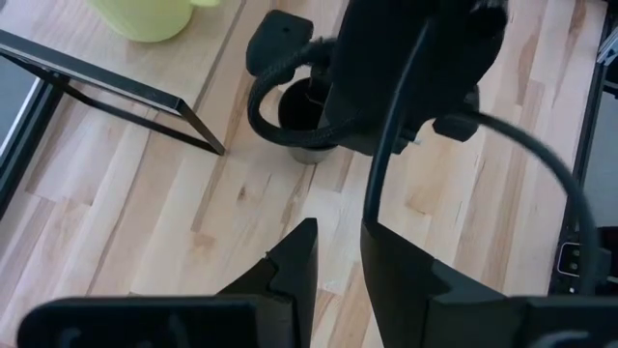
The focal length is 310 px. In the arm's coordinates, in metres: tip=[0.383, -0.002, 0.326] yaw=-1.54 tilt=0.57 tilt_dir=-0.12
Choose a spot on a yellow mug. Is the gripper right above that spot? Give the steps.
Yellow mug: pixel (147, 20)
Spot straight below the gripper: (297, 242)
Error right in the image ~ -0.134 m
Error up in the image ~ 0.175 m
Image right, in the arm's axes = (cos(yaw), sin(yaw)) = (cos(-1.54), sin(-1.54)) = (0.031, -1.000)
Image up, in the arm's axes = (-sin(yaw), cos(yaw)) = (1.000, 0.031)
Move = error right * image right + error up * image up = -0.134 * (0.031, -1.000) + 0.175 * (1.000, 0.031) = (0.171, 0.139) m
New position = tip + move = (0.383, -0.002) + (0.171, 0.139) = (0.554, 0.137) m
Distance to move = sqrt(0.171**2 + 0.139**2) = 0.220 m
Lined up (within 0.02 m)? 0.220 >= 0.02, so no
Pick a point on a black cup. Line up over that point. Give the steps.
Black cup: pixel (303, 107)
Spot straight below the gripper: (297, 242)
Error right in the image ~ 0.000 m
Error up in the image ~ 0.144 m
Image right, in the arm's axes = (cos(yaw), sin(yaw)) = (cos(-1.54), sin(-1.54)) = (0.031, -1.000)
Image up, in the arm's axes = (-sin(yaw), cos(yaw)) = (1.000, 0.031)
Move = error right * image right + error up * image up = 0.000 * (0.031, -1.000) + 0.144 * (1.000, 0.031) = (0.144, 0.004) m
New position = tip + move = (0.383, -0.002) + (0.144, 0.004) = (0.527, 0.002) m
Distance to move = sqrt(0.144**2 + 0.004**2) = 0.144 m
Already lined up (within 0.02 m)? 0.144 >= 0.02, so no
